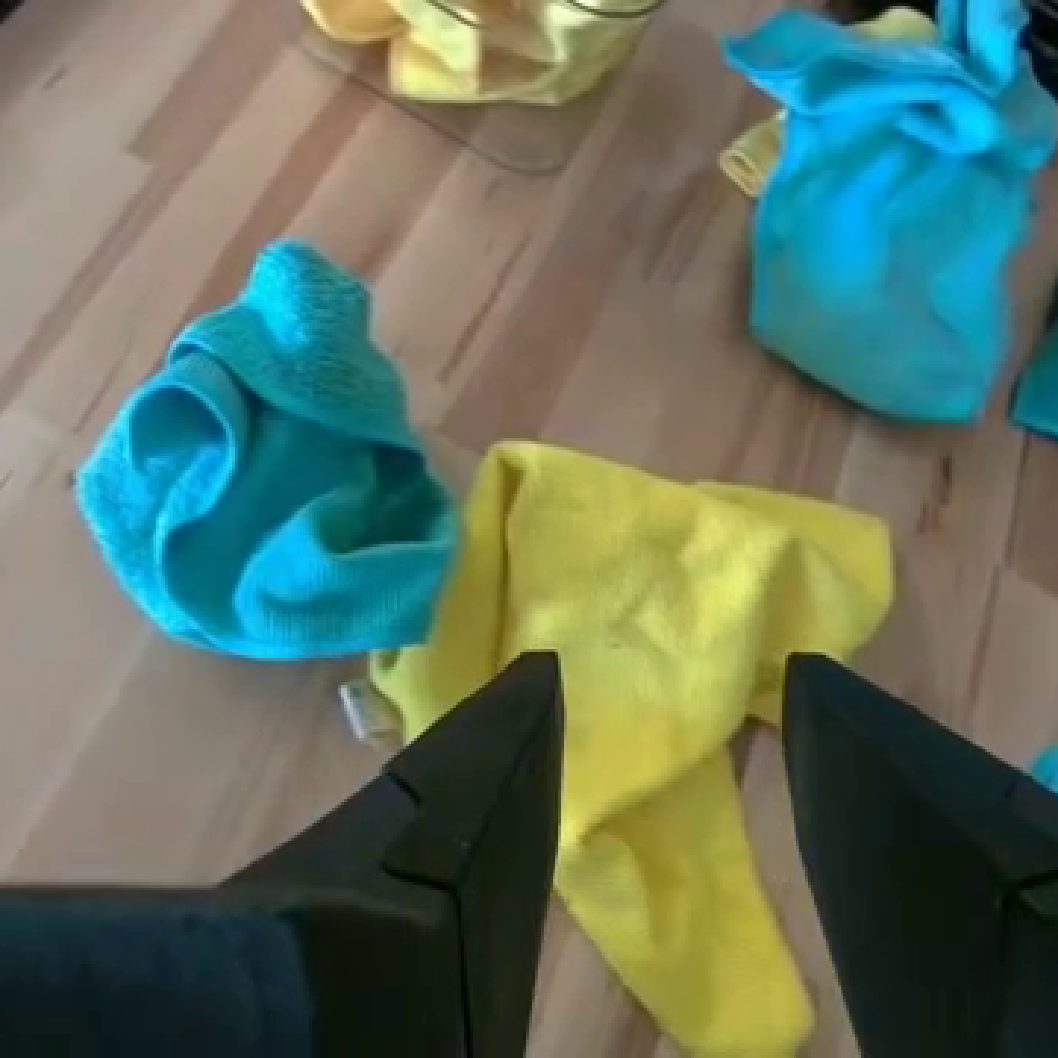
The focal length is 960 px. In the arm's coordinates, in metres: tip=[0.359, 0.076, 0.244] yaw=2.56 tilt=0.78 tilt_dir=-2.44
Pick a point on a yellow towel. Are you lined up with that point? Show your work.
Yellow towel: at (650, 574)
Where the gripper would land if lowered vertically: (433, 860)
Offset right in the picture ~ 0.066 m
Offset up in the picture ~ 0.096 m
Picture right, in the arm's axes = (cos(yaw), sin(yaw)) = (cos(2.56), sin(2.56)) = (-0.836, 0.549)
Picture up, in the arm's axes = (-sin(yaw), cos(yaw)) = (-0.549, -0.836)
Move = offset right * picture right + offset up * picture up = 0.066 * (-0.836, 0.549) + 0.096 * (-0.549, -0.836) = (-0.108, -0.044) m
Target = tip + move = (0.359, 0.076) + (-0.108, -0.044) = (0.251, 0.032) m
Length of the move = sqrt((-0.108)**2 + (-0.044)**2) = 0.117 m
Lined up (within 0.02 m)? 0.117 >= 0.02, so no
